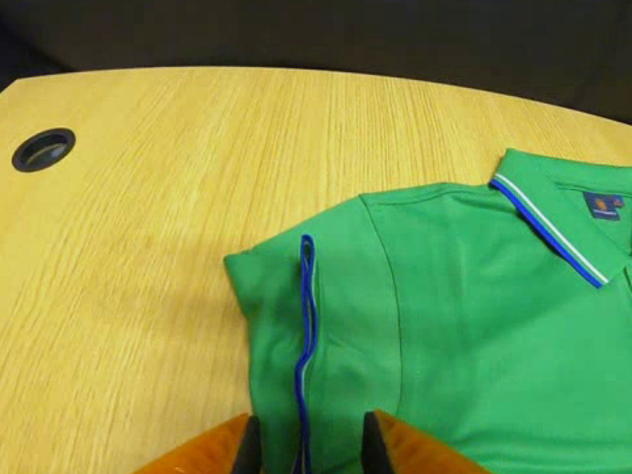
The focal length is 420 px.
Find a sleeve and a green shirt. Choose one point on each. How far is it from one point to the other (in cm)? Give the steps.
Sleeve: pixel (314, 279), depth ~ 19.5 cm
Green shirt: pixel (540, 318), depth ~ 18.7 cm
Difference in the image plane ~ 11.5 cm
Depth difference = 19.5 - 18.7 = 0.8 cm
Distance = sqrt(difference in the image plane**2 + depth difference**2) = sqrt(11.5**2 + 0.8**2) = 11.5 cm
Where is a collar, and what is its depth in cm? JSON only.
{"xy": [547, 183], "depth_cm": 24.4}
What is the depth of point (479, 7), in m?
0.270
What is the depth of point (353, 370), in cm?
16.8
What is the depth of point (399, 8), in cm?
28.2
